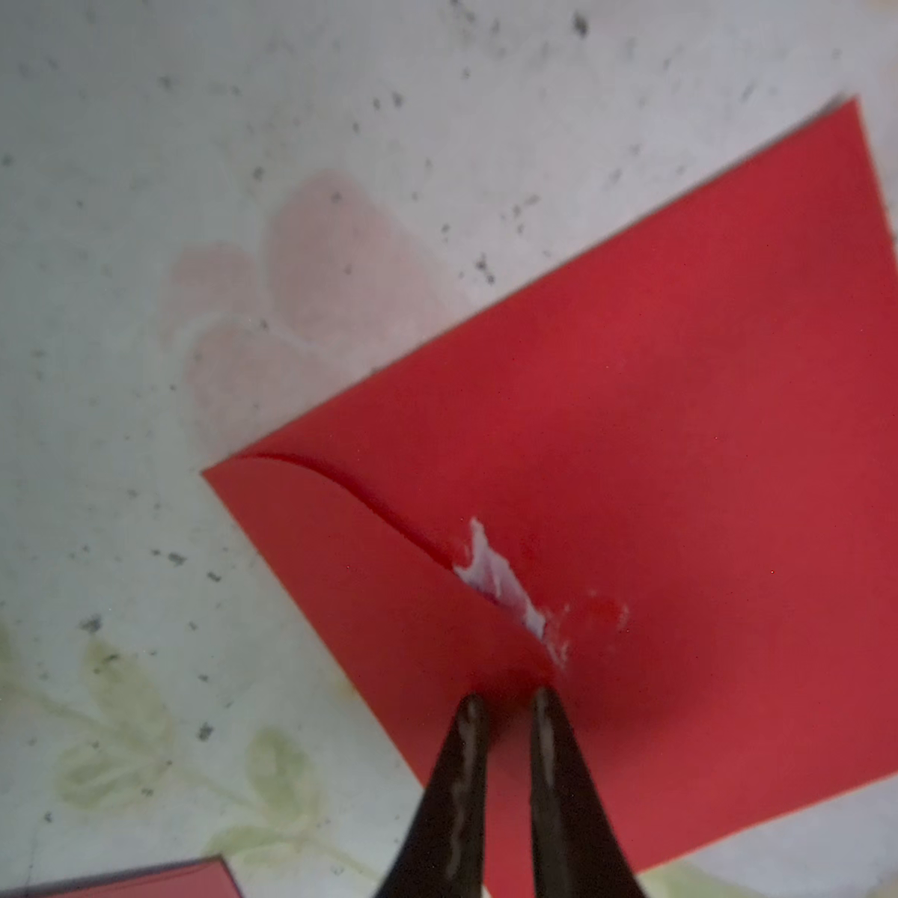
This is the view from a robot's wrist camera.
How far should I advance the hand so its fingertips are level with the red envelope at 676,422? Close to 0.4 inches.
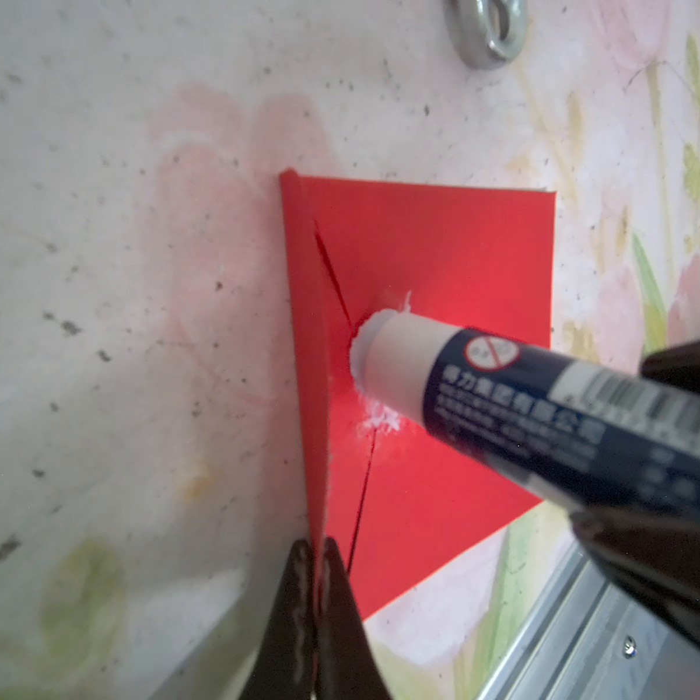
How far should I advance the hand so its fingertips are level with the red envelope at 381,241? Close to 1.6 inches.
